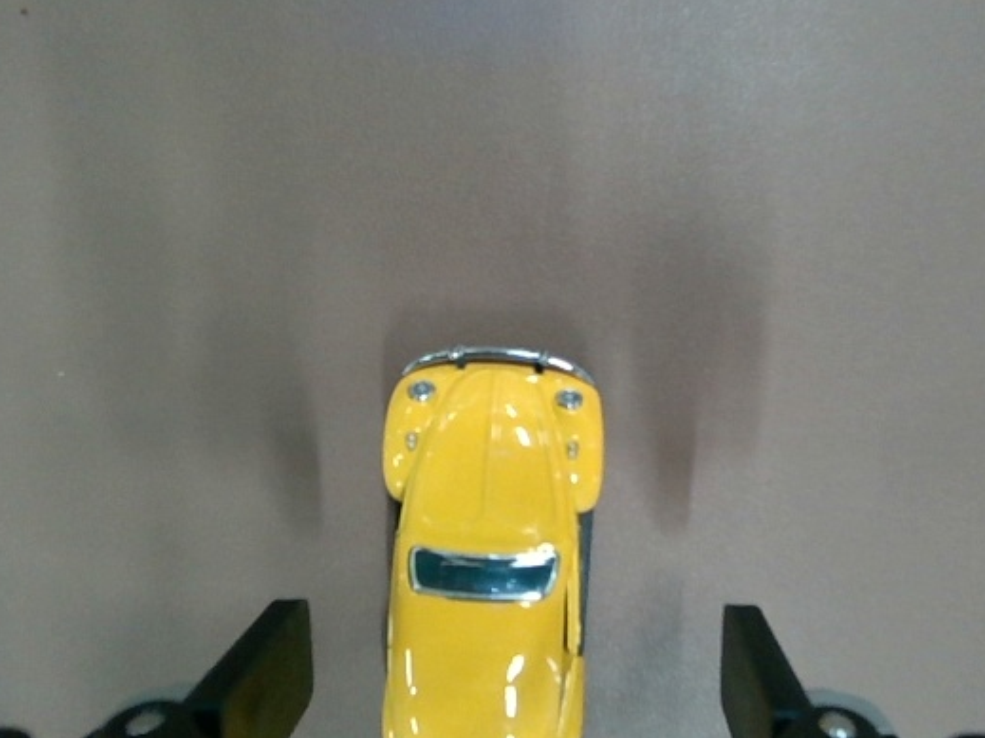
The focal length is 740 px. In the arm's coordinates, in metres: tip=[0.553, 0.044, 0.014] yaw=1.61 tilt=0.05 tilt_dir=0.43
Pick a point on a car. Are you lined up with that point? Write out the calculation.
Car: pixel (486, 570)
Spot straight below the gripper: (523, 623)
Offset right in the image ~ -0.006 m
Offset up in the image ~ 0.022 m
Image right, in the arm's axes = (cos(yaw), sin(yaw)) = (cos(1.61), sin(1.61)) = (-0.039, 0.999)
Image up, in the arm's axes = (-sin(yaw), cos(yaw)) = (-0.999, -0.039)
Move = offset right * image right + offset up * image up = -0.006 * (-0.039, 0.999) + 0.022 * (-0.999, -0.039) = (-0.022, -0.007) m
Target = tip + move = (0.553, 0.044) + (-0.022, -0.007) = (0.531, 0.037) m
Length of the move = sqrt((-0.022)**2 + (-0.007)**2) = 0.023 m
Lined up (within 0.02 m)? 0.023 >= 0.02, so no
